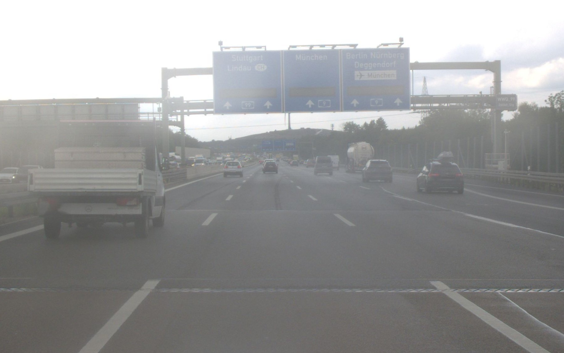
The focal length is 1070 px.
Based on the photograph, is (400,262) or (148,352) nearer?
(148,352)

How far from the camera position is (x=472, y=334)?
9.30 metres

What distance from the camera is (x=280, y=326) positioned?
9.47m

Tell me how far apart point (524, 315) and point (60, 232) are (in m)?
9.94

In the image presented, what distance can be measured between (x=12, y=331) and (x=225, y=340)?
74.5 inches

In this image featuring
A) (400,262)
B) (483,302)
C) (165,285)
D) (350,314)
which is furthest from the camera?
(400,262)

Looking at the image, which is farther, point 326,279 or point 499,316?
point 326,279

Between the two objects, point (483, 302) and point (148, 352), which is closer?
point (148, 352)

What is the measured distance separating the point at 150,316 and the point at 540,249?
9773 millimetres

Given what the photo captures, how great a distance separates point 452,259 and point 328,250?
2203 mm

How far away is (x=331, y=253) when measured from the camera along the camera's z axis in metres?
17.0

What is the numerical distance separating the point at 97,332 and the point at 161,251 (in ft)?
26.2

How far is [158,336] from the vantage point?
8.90 metres

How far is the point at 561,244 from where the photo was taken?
62.2 ft

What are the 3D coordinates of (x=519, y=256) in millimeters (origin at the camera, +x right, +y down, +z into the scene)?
(3745, 1249, 16852)

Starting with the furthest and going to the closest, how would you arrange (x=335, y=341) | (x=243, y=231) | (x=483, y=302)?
1. (x=243, y=231)
2. (x=483, y=302)
3. (x=335, y=341)

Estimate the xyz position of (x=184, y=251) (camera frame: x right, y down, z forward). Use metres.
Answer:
(-1.58, 1.20, 17.23)

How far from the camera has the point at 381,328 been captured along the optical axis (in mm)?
9449

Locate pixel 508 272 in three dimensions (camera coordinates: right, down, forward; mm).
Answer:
(3072, 1293, 14471)

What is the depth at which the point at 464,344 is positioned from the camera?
872cm

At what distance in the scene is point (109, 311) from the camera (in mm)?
10317

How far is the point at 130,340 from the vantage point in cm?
881

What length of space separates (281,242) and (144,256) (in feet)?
11.2
